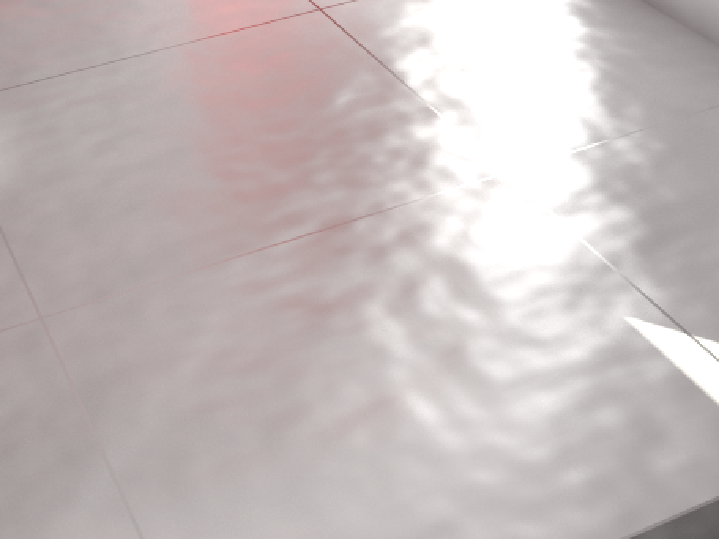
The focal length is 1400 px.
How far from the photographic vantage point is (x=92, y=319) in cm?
395

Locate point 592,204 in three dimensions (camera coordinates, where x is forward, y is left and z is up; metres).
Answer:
(4.24, -0.71, 0.20)

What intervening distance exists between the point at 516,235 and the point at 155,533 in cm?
146

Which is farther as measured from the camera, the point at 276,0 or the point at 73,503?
the point at 276,0

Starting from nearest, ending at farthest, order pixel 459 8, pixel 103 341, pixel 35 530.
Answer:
pixel 35 530 < pixel 103 341 < pixel 459 8

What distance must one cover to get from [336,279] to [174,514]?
3.19 feet

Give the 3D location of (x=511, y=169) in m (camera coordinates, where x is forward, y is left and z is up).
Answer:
(4.44, -0.49, 0.32)

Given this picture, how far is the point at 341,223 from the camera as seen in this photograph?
14.0ft

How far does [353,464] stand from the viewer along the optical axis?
11.1 ft

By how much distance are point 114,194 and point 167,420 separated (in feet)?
3.81

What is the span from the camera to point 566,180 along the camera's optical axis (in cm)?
436

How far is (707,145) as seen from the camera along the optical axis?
14.7 feet

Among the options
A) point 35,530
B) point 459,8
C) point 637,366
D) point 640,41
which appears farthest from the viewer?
point 459,8

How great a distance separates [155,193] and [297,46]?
1.10 m

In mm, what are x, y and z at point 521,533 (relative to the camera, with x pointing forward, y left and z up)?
(3154, -362, -588)

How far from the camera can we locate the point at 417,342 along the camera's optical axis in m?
3.75

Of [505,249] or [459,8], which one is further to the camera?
[459,8]

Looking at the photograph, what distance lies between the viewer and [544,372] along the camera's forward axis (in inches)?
142

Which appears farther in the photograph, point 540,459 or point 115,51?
point 115,51

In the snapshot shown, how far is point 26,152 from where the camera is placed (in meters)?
4.78

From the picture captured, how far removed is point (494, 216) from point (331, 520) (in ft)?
4.32

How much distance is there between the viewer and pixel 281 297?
3970mm

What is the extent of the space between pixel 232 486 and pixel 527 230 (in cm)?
129
